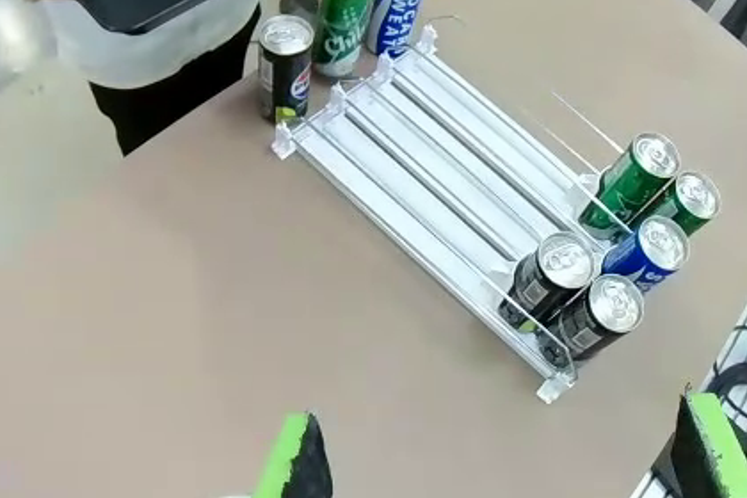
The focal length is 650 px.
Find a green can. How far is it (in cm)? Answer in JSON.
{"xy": [648, 166], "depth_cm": 57.5}
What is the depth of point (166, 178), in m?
0.600
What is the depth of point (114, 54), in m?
0.783
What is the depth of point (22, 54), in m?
1.562
